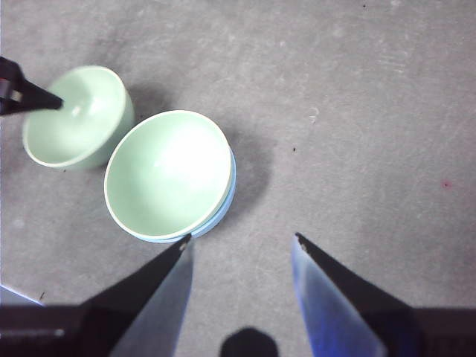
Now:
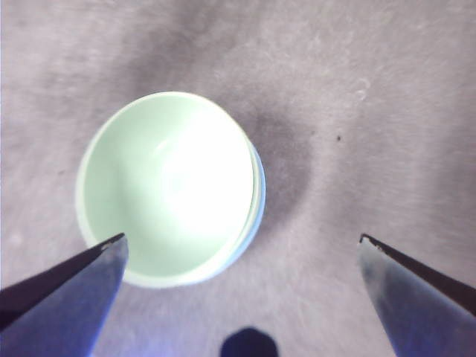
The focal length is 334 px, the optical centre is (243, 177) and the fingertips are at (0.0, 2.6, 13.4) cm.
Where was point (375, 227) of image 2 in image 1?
[317, 213]
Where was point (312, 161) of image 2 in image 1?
[273, 165]
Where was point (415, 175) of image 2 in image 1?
[347, 176]
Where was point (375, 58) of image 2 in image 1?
[323, 93]
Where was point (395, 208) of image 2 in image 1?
[332, 200]
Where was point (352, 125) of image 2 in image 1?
[304, 140]
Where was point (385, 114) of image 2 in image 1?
[329, 133]
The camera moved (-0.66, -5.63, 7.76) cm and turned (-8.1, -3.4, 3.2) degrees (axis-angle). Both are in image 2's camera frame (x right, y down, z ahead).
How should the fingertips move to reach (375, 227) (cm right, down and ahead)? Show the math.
Match in image 1: (317, 213)
Lens distortion: small
Without the rotation = (317, 213) rotated by (8.1, 3.4, -3.2) degrees = (338, 161)
Disparity in y = 161 - 227 = -66 px
Pixels from centre = 161 - 177 = -16 px
Depth = (focal length * move down - pixels from centre * move ahead) / disparity = (334 * (-5.63) - (-16) * 7.76) / (-66) = (-1880.42 - (-124.16)) / (-66) = -1756.26 / (-66) = 26.6 cm
Right of the camera = (x - centre x) * depth / focal length = (375 - 243) * 26.6 / 334 = 10.5 cm
Down from the camera = (y - centre y) * depth / focal length = (227 - 177) * 26.6 / 334 = 4.0 cm
Offset = (right, down, depth) - fingertips = (10.5, 4.0, 26.6) - (0.0, 2.6, 13.4) = (10.5, 1.4, 13.2) cm
If I closed now, would that point be between the fingertips? no
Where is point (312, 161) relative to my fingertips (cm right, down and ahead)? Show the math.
Match in image 1: (273, 165)
Lens distortion: small
Without the rotation = (273, 165) rotated by (8.1, 3.4, -3.2) degrees = (292, 115)
Disparity in y = 115 - 161 = -46 px
Pixels from centre = 115 - 177 = -62 px
Depth = (focal length * move down - pixels from centre * move ahead) / disparity = (334 * (-5.63) - (-62) * 7.76) / (-46) = (-1880.42 - (-481.12)) / (-46) = -1399.3 / (-46) = 30.4 cm
Right of the camera = (x - centre x) * depth / focal length = (312 - 243) * 30.4 / 334 = 6.3 cm
Down from the camera = (y - centre y) * depth / focal length = (161 - 177) * 30.4 / 334 = -1.5 cm
Offset = (right, down, depth) - fingertips = (6.3, -1.5, 30.4) - (0.0, 2.6, 13.4) = (6.3, -4.1, 17.0) cm
If I closed now, would that point be between the fingertips? no
